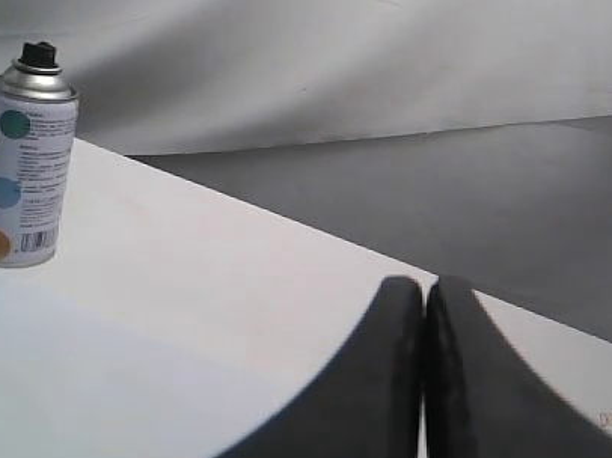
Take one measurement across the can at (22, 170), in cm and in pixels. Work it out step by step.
Actual size ≈ 16.4 cm
Opposite edges: (10, 268), (38, 42)
Size in the image = √((38 - 10)² + (268 - 42)²) = 228 px
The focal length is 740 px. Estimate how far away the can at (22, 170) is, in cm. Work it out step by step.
Distance from the camera = focal length · actual size / size in the image = 740 · 16.4 / 228 = 53.2 cm
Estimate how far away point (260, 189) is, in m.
1.085
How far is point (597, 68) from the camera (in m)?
0.904
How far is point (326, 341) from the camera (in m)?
0.564
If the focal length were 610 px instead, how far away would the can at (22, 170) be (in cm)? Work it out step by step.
Distance from the camera = focal length · actual size / size in the image = 610 · 16.4 / 228 = 43.9 cm
